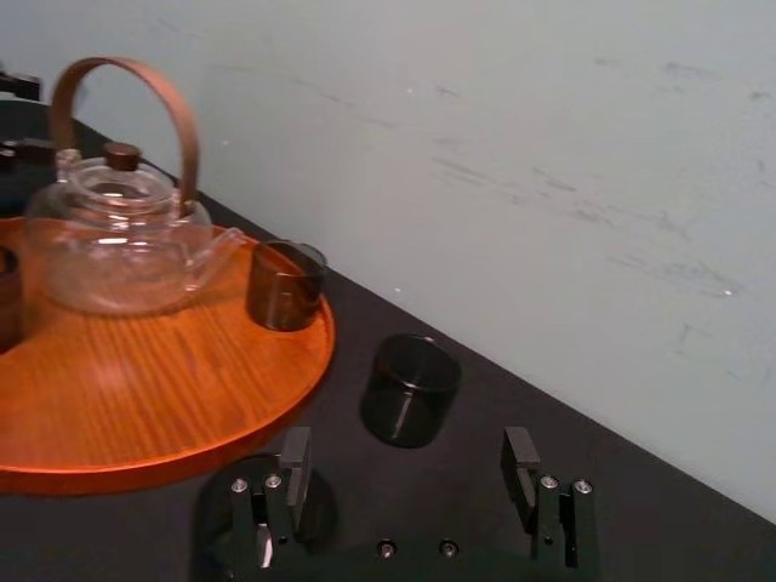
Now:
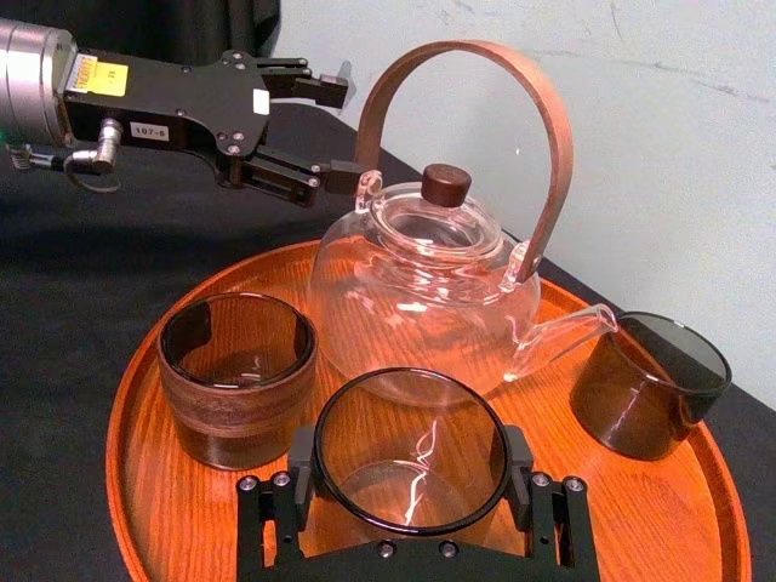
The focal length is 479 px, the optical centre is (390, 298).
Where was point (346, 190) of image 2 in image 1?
[45, 163]
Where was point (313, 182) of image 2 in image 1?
[8, 153]
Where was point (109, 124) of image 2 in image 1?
out of view
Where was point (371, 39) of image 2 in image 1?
[93, 44]
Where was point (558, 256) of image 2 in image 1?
[266, 222]
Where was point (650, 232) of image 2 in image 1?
[315, 195]
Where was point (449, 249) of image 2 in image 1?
[132, 199]
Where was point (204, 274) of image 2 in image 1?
out of view
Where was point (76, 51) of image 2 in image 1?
out of view
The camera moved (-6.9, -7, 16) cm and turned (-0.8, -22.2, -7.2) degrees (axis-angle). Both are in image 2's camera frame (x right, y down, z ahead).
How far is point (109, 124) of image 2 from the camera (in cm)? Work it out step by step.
Same point in image 1: out of view, so can't triangulate
Depth by eye ≈ 23.8 cm
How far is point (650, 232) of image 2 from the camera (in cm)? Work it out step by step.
Same point in image 1: (315, 195)
Lens distortion: small
Without the rotation = (315, 195) rotated by (0.8, 22.2, 7.2) degrees = (517, 189)
Shift in x = 517 − 650 = -133 px
Pixels from centre = 517 − 390 = 127 px
Depth = (focal length × move right − pixels from centre × move ahead) ÷ shift = (479 × (-6.9) − 127 × 16) ÷ (-133) = (-3305.1 − 2032) ÷ (-133) = -5337.1 ÷ (-133) = 40.1 cm
